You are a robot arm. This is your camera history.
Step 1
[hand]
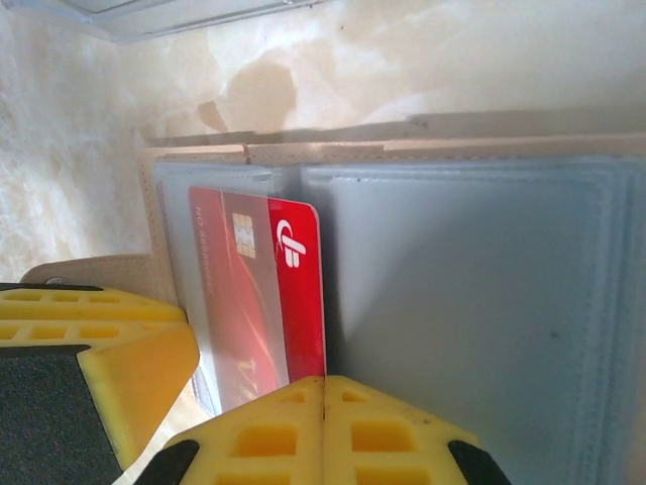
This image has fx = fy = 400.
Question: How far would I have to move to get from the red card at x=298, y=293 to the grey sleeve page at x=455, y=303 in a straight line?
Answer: Just about 1.4 inches.

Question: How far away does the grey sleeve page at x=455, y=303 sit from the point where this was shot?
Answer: Close to 3.1 inches.

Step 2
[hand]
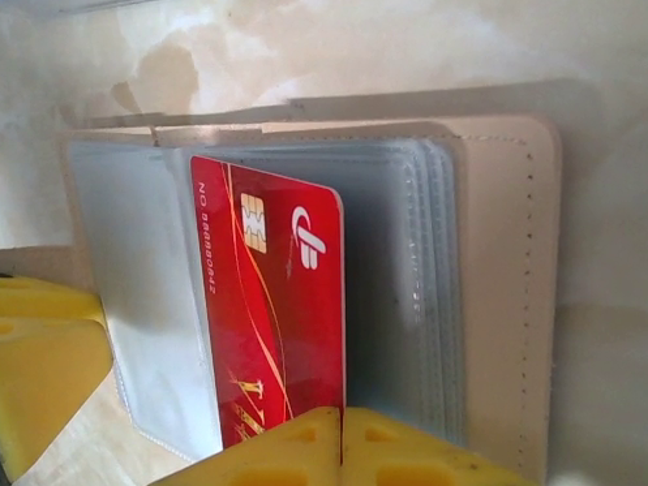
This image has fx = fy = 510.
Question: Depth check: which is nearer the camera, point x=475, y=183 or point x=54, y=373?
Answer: Going with point x=475, y=183.

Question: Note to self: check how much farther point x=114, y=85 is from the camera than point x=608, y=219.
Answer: I'd say 3.0 inches.

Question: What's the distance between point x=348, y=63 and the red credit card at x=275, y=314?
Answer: Roughly 2.0 inches.

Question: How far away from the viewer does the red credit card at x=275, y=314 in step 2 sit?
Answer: 4.0 inches or so.

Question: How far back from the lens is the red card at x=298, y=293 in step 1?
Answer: Depth: 3.7 inches.

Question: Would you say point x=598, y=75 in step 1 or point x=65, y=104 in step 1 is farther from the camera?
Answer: Point x=65, y=104 in step 1 lies farther out.

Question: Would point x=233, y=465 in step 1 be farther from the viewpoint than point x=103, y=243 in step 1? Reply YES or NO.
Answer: NO.

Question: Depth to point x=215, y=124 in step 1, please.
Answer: Point x=215, y=124 in step 1 sits about 4.6 inches away.

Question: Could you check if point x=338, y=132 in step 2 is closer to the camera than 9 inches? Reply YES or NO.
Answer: YES.

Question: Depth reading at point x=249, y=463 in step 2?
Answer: Maybe 2.8 inches.

